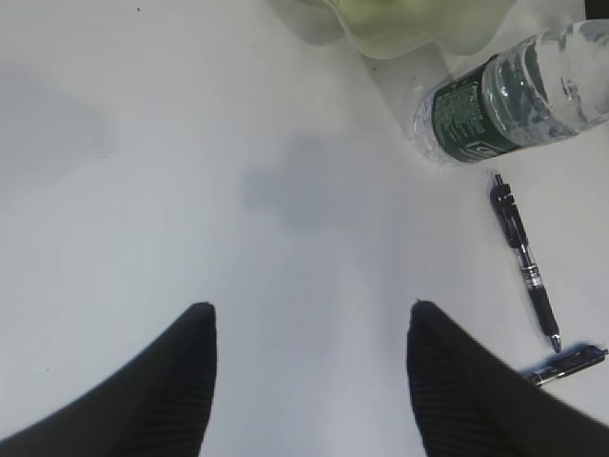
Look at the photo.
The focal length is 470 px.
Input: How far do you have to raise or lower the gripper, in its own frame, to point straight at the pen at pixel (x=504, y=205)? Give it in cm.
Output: 5 cm down.
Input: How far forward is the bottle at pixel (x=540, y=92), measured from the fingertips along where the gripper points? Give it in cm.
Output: Approx. 15 cm.
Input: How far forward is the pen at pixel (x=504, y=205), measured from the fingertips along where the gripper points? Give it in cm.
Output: Approx. 24 cm.
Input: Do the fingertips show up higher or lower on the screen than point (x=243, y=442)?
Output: Higher.
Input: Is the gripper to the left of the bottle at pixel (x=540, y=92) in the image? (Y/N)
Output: Y.
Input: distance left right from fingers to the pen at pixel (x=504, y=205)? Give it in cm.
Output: 15 cm right.
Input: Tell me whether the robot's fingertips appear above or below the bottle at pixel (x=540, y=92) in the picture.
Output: Below.
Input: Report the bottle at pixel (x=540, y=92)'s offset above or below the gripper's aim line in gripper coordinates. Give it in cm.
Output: 4 cm up.
